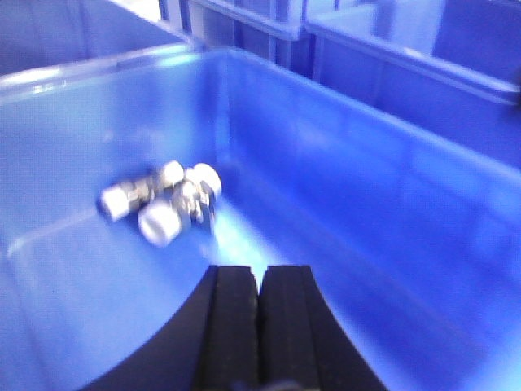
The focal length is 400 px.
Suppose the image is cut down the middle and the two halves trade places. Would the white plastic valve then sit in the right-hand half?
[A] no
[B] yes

[B] yes

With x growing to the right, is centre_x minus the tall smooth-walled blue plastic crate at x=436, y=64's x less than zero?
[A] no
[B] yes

[B] yes

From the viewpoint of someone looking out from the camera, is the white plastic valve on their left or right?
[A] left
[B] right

[A] left

